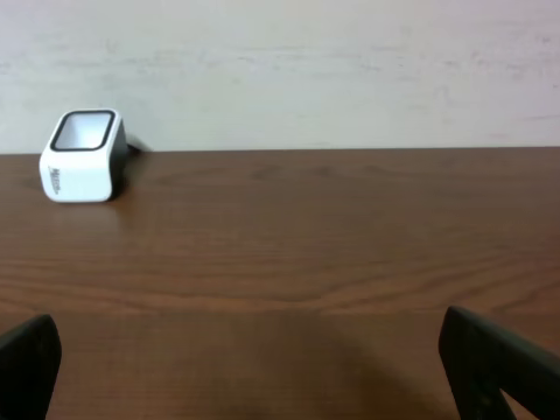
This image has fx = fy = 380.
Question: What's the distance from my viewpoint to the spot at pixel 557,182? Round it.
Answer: The camera is 53 cm from the spot at pixel 557,182.

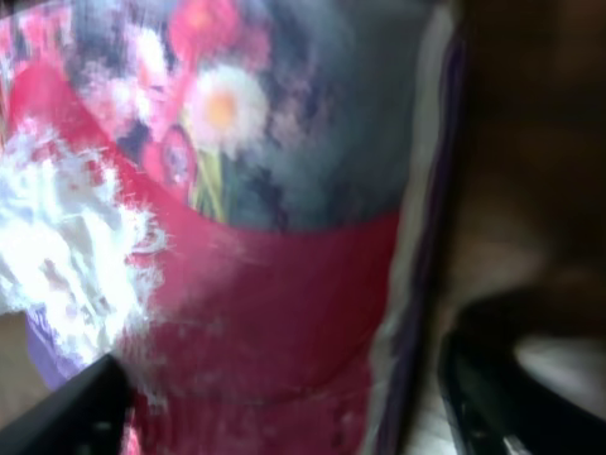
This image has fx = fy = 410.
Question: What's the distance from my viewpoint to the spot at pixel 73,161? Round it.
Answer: The camera is 8 cm from the spot at pixel 73,161.

